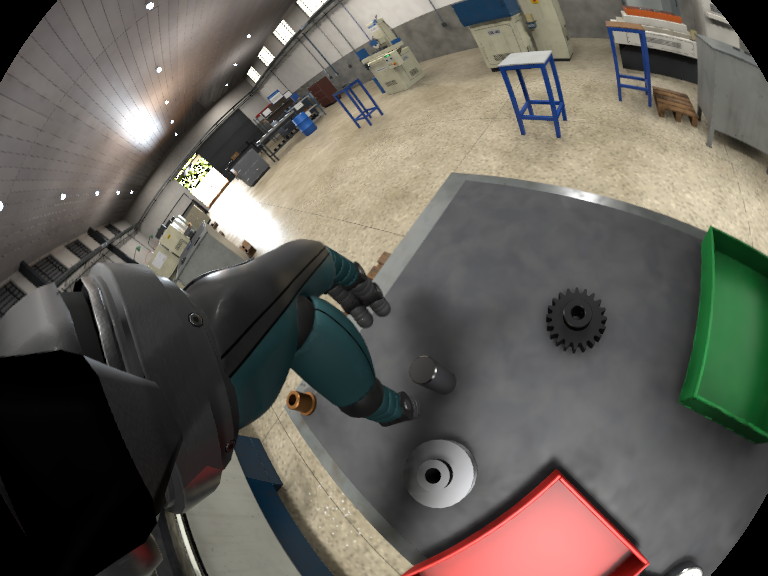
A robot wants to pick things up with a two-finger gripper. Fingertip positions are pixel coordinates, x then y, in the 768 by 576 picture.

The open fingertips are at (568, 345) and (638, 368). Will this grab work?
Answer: No

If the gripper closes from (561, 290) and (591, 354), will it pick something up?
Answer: Yes

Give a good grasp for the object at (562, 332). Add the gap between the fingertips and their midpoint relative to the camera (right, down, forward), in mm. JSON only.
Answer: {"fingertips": [[540, 311], [610, 331]], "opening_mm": 90, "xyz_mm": [215, 37, 238]}

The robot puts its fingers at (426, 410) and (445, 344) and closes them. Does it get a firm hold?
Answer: Yes

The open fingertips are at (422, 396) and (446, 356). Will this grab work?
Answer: Yes

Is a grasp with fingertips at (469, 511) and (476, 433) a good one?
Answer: No

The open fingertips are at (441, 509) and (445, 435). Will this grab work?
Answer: Yes

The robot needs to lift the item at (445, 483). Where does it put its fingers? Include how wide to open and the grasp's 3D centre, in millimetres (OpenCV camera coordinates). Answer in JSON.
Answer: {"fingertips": [[428, 437], [453, 507]], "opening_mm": 90, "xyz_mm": [62, 202, 233]}

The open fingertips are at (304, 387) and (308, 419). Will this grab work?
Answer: Yes

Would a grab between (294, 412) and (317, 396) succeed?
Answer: Yes

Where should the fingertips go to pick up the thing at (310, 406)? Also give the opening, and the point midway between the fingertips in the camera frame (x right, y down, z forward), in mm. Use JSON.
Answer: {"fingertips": [[302, 419], [309, 388]], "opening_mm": 54, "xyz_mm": [-125, 186, 381]}

